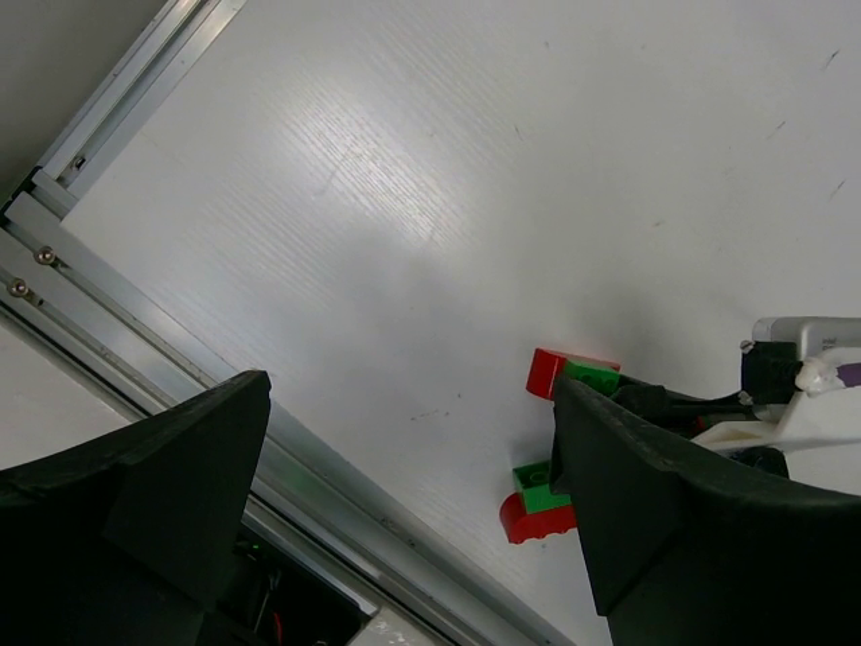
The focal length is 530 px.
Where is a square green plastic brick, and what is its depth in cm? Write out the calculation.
Position in the image: (533, 477)
Edge pixels: (534, 462), (547, 509)
Size in pixels = sqrt((547 - 534)**2 + (509 - 462)**2) = 49 px
True size ~ 3.5 cm
Depth = focal length * true size / size in pixels = 530 * 3.5 / 49 = 37.9 cm
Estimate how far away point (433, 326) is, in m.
0.365
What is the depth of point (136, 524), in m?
0.084
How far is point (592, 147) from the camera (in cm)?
35.1
